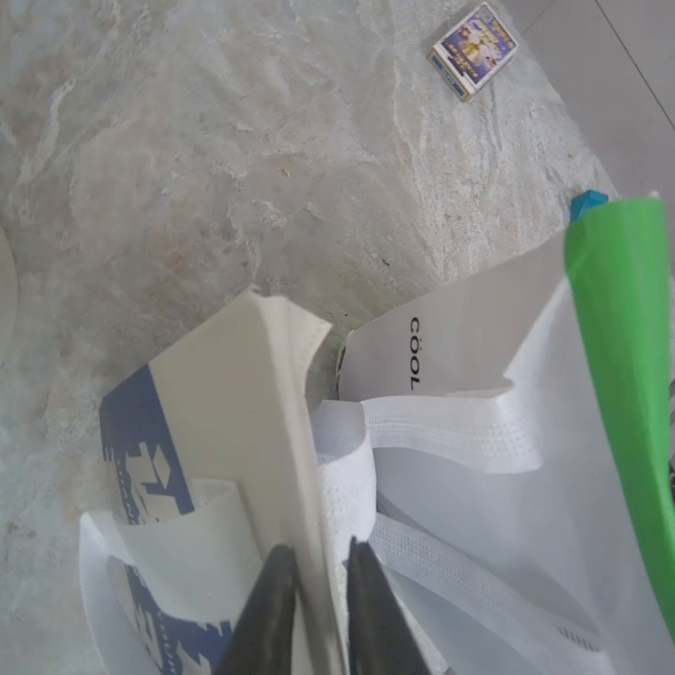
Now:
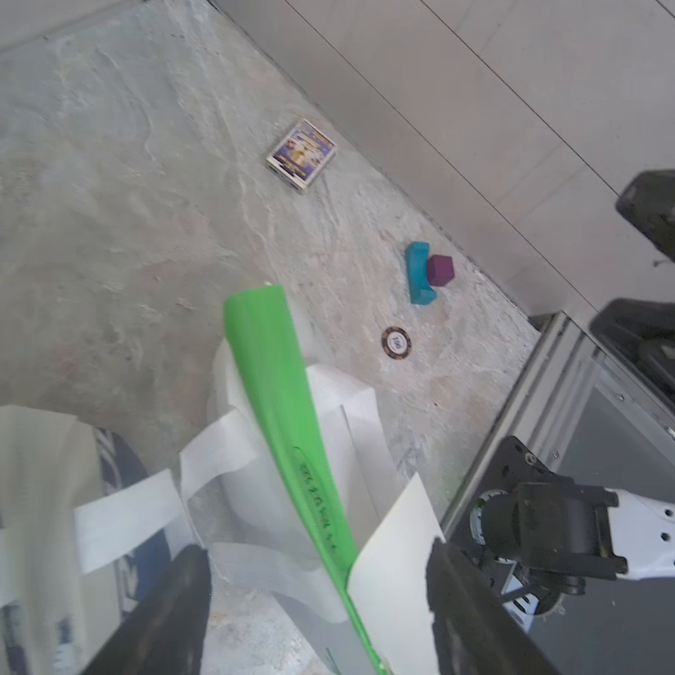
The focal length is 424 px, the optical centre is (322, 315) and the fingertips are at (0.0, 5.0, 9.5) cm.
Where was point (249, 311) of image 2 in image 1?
[636, 235]
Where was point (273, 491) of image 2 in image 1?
[521, 511]
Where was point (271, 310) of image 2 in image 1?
[654, 240]
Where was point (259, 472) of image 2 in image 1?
[506, 483]
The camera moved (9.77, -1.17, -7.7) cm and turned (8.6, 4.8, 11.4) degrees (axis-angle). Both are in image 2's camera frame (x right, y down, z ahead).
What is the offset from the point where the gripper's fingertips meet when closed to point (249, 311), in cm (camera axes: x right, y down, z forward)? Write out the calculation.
Match in image 1: (636, 235)
Lens distortion: small
Without the rotation = (636, 235) rotated by (-8.6, -4.8, -11.4) degrees = (563, 250)
Parallax in x = 563 − 249 = 314 px
Pixels from centre = 563 − 322 = 241 px
Depth = (focal length × move right − pixels from centre × move ahead) ÷ parallax = (424 × 9.77 − 241 × (-7.7)) ÷ 314 = (4142.48 − (-1855.7)) ÷ 314 = 5998.18 ÷ 314 = 19.1 cm
Right of the camera = (x − centre x) × depth ÷ focal length = (249 − 322) × 19.1 ÷ 424 = -3.3 cm
Down from the camera = (y − centre y) × depth ÷ focal length = (311 − 315) × 19.1 ÷ 424 = -0.2 cm
Offset = (right, down, depth) − fingertips = (-3.3, -0.2, 19.1) − (0.0, 5.0, 9.5) = (-3.3, -5.2, 9.6) cm
Between the fingers? no
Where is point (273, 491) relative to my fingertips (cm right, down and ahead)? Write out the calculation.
Match in image 1: (521, 511)
Lens distortion: small
Without the rotation = (521, 511) rotated by (-8.6, -4.8, -11.4) degrees = (534, 541)
Parallax in x = 534 − 273 = 261 px
Pixels from centre = 534 − 322 = 212 px
Depth = (focal length × move right − pixels from centre × move ahead) ÷ parallax = (424 × 9.77 − 212 × (-7.7)) ÷ 261 = (4142.48 − (-1632.4)) ÷ 261 = 5774.88 ÷ 261 = 22.1 cm
Right of the camera ≈ -2.5 cm
Down from the camera ≈ 8.5 cm
Offset = (right, down, depth) − fingertips = (-2.5, 8.5, 22.1) − (0.0, 5.0, 9.5) = (-2.5, 3.5, 12.6) cm
Between the fingers? no
